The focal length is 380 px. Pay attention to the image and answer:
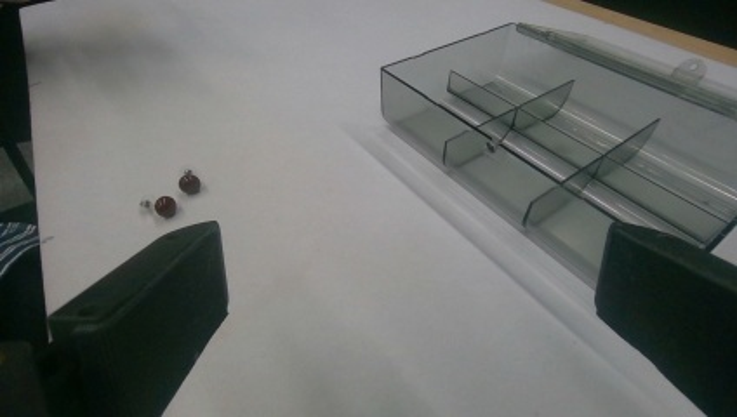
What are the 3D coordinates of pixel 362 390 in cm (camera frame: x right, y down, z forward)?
(-0.2, 7.0, 14.4)

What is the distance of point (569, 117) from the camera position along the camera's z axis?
10.21 inches

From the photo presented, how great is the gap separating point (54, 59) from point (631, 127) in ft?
1.530

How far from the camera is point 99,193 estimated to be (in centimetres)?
21.9

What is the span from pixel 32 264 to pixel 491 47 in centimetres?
35.2

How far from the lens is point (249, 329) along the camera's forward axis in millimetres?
161

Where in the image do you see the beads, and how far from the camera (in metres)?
[190, 185], 0.215 metres

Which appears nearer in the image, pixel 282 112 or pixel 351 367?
pixel 351 367

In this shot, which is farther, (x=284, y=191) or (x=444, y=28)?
(x=444, y=28)

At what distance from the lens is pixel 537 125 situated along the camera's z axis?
247 millimetres

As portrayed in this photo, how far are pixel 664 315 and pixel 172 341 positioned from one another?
9.2 centimetres

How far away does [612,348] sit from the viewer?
0.509 feet

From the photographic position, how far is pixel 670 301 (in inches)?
2.76

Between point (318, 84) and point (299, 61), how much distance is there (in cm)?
4.7

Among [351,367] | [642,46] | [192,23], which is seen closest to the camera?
[351,367]

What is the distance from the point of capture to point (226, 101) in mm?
288

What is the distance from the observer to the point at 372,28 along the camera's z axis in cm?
38.5

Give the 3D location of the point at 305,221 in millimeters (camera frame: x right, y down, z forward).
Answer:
(-34, 7, 204)
